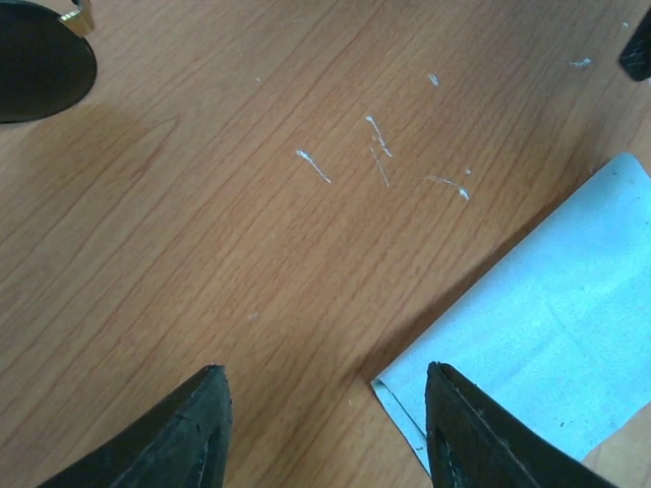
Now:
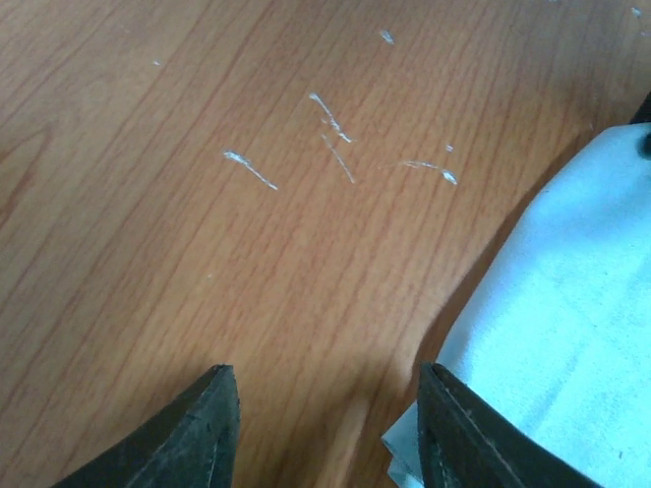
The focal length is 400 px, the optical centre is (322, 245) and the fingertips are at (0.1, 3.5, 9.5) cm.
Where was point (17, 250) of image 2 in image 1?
[146, 197]
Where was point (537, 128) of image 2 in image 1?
[544, 166]
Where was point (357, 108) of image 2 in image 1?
[401, 131]
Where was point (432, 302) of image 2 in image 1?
[433, 284]
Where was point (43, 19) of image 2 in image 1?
[185, 40]
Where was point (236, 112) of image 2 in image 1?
[310, 122]
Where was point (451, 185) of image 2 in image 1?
[463, 199]
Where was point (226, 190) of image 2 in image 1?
[293, 177]
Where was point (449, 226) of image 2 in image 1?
[456, 229]
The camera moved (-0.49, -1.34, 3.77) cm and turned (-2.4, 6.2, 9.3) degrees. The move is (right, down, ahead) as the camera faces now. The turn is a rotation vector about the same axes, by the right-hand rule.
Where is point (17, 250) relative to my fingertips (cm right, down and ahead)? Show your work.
Match in image 1: (146, 197)
Lens distortion: small
Corrected for the turn = (146, 197) rotated by (2.4, -6.2, -9.3) degrees = (83, 211)
Disparity in x = 83 - 17 = 66 px
Pixels from centre = 83 - 322 = -239 px
Depth = (focal length * move right - pixels from centre * move ahead) / disparity = (400 * (-0.49) - (-239) * 3.77) / 66 = (-196 - (-901.03)) / 66 = 705.03 / 66 = 10.7 cm
Right of the camera = (x - centre x) * depth / focal length = (17 - 322) * 10.7 / 400 = -8.2 cm
Down from the camera = (y - centre y) * depth / focal length = (250 - 245) * 10.7 / 400 = 0.1 cm
From the fingertips = (right, down, depth) - fingertips = (-8.2, 0.1, 10.7) - (0.1, 3.5, 9.5) = (-8.3, -3.4, 1.2) cm
Between the fingers? no
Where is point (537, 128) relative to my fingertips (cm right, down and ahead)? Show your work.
Match in image 1: (544, 166)
Lens distortion: small
Corrected for the turn = (544, 166) rotated by (2.4, -6.2, -9.3) degrees = (477, 123)
Disparity in x = 477 - 537 = -60 px
Pixels from centre = 477 - 322 = 155 px
Depth = (focal length * move right - pixels from centre * move ahead) / disparity = (400 * (-0.49) - 155 * 3.77) / (-60) = (-196 - 584.35) / (-60) = -780.35 / (-60) = 13.0 cm
Right of the camera = (x - centre x) * depth / focal length = (537 - 322) * 13.0 / 400 = 7.0 cm
Down from the camera = (y - centre y) * depth / focal length = (128 - 245) * 13.0 / 400 = -3.8 cm
From the fingertips = (right, down, depth) - fingertips = (7.0, -3.8, 13.0) - (0.1, 3.5, 9.5) = (6.9, -7.3, 3.5) cm
Between the fingers? no
